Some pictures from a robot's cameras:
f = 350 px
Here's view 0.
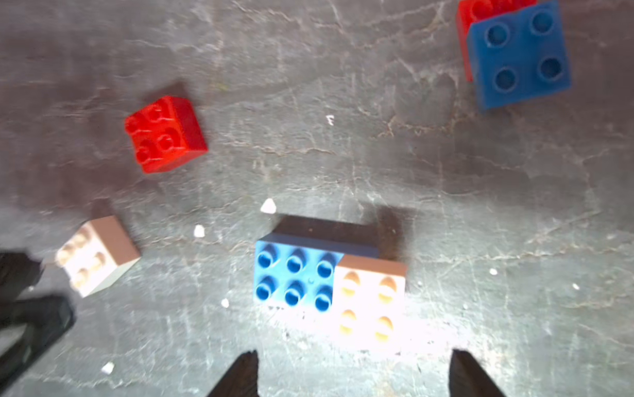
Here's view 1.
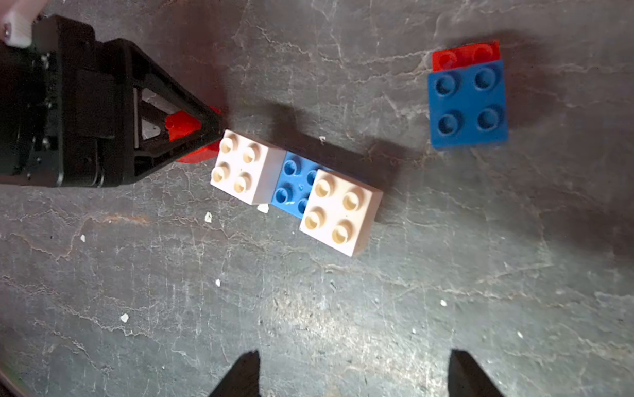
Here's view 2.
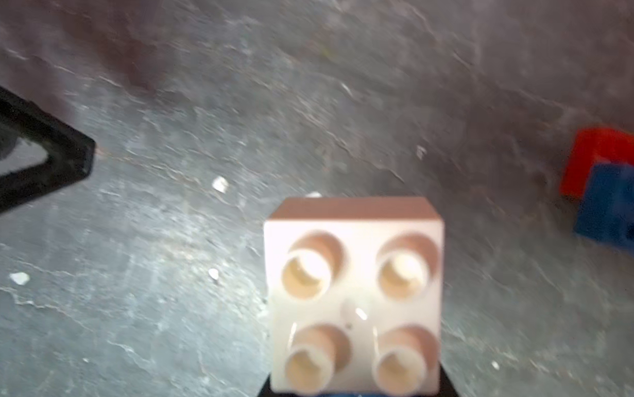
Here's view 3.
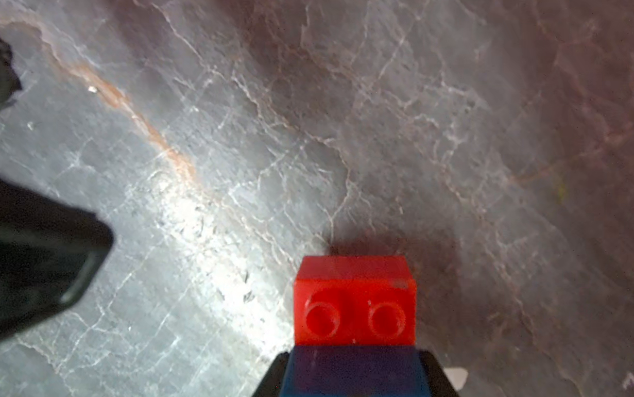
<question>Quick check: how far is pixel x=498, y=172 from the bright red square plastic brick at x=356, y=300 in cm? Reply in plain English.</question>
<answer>Measured point to point, pixel x=498, y=172 and the bright red square plastic brick at x=356, y=300 are 6.3 cm apart.</answer>
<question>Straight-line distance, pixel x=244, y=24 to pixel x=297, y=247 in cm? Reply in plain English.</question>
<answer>Going straight from pixel x=244, y=24 to pixel x=297, y=247 covers 7.2 cm.</answer>
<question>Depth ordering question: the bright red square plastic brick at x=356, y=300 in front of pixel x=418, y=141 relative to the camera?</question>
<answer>Yes.</answer>
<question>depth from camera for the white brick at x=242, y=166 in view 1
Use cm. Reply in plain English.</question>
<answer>Looking through the camera, the white brick at x=242, y=166 in view 1 is about 19.8 cm away.</answer>
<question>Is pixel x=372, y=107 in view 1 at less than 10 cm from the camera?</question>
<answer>No.</answer>
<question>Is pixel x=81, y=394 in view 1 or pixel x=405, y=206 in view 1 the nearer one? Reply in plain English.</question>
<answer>Of pixel x=81, y=394 in view 1 and pixel x=405, y=206 in view 1, the one in front from the camera's view is pixel x=405, y=206 in view 1.</answer>
